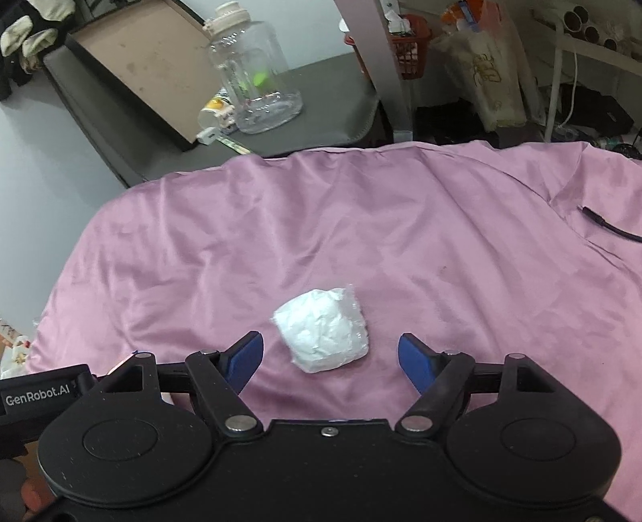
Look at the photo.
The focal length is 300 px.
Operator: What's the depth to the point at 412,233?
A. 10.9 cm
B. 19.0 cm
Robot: B.
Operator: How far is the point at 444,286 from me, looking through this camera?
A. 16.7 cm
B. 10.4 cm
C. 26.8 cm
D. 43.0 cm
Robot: A.
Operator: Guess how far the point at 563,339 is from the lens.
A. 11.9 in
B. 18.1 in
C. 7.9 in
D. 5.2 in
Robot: D.
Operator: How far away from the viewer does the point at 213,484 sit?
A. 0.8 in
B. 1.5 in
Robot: B.
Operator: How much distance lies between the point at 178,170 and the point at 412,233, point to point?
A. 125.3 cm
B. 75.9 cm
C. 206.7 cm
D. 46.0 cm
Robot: D.
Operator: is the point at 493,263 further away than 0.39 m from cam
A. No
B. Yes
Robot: A.
